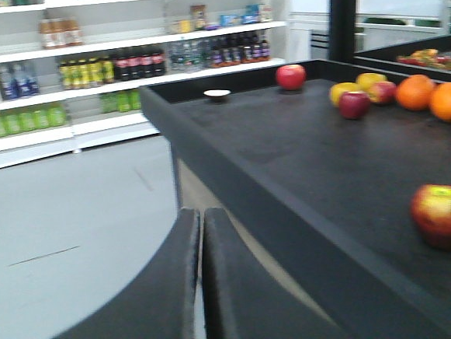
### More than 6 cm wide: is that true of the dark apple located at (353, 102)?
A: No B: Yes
B: Yes

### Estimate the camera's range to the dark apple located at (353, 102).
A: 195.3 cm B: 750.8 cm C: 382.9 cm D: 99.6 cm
D: 99.6 cm

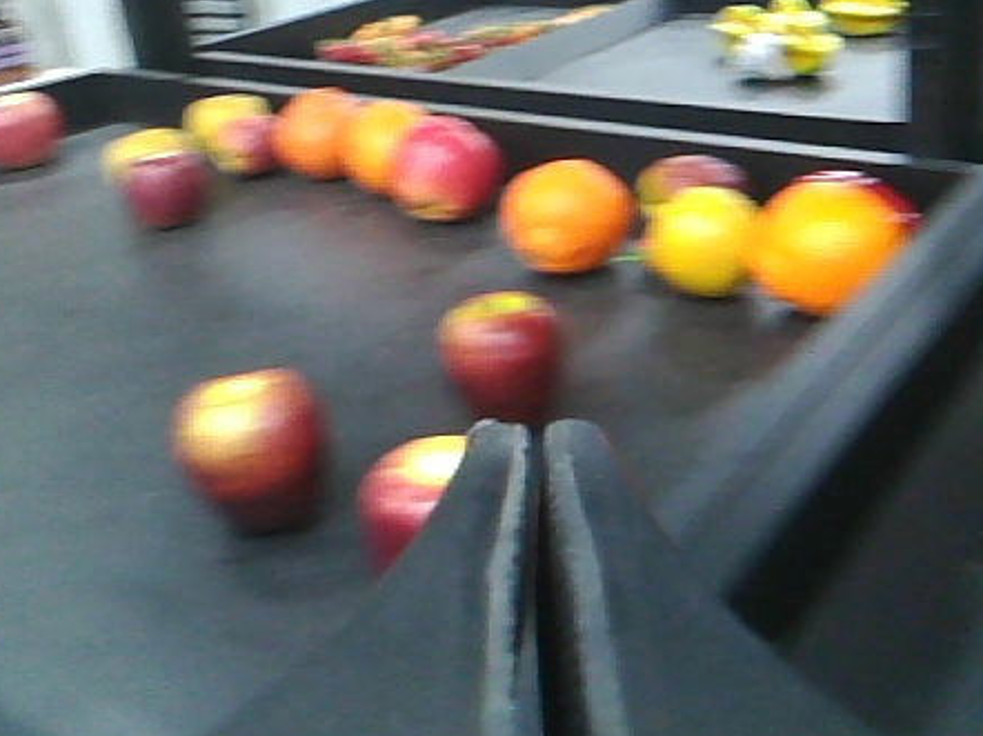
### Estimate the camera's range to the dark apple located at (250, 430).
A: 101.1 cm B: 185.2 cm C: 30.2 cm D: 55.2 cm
D: 55.2 cm

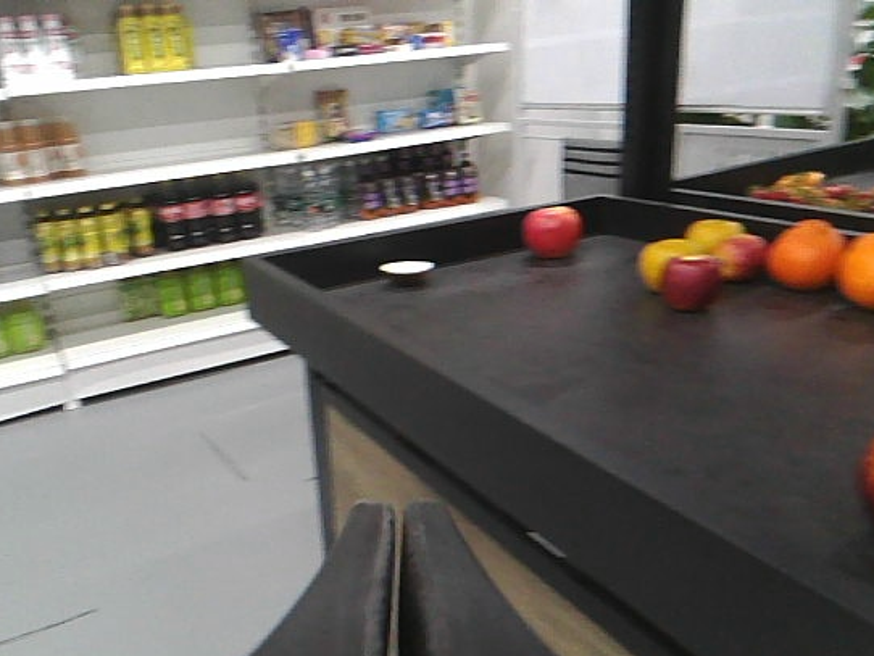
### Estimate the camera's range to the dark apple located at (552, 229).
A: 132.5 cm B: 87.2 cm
A: 132.5 cm

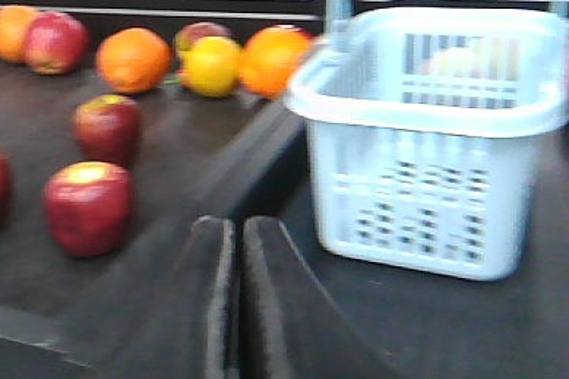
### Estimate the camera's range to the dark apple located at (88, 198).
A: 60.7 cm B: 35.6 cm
A: 60.7 cm

